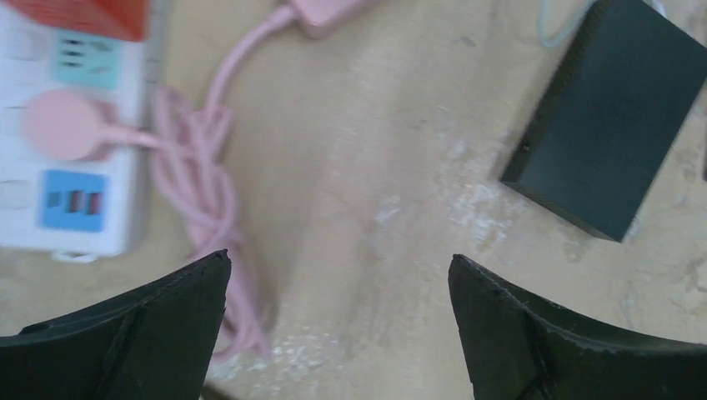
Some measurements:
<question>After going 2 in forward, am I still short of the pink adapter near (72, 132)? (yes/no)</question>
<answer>Yes</answer>
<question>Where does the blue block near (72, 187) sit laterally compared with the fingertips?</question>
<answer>The horizontal offset in the image from the tool tip to the blue block near (72, 187) is 6.2 in to the left.</answer>
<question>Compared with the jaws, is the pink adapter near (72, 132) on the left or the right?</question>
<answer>The pink adapter near (72, 132) is positioned to the gripper's left.</answer>
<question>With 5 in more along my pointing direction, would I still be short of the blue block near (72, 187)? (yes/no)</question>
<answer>No</answer>
